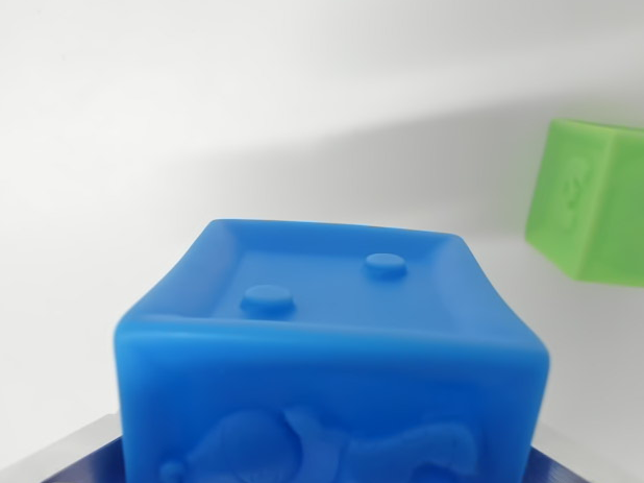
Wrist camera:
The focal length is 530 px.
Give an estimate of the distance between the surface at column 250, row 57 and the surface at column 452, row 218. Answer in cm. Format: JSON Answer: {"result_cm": 11.2}
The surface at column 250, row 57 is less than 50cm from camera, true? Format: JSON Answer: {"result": true}
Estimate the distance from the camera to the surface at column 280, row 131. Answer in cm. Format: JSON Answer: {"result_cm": 22.9}
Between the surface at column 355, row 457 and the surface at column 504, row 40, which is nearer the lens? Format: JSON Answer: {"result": "surface at column 355, row 457"}
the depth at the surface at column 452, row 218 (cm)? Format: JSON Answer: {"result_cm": 23.9}
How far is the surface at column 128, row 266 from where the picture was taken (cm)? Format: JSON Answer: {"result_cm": 24.8}
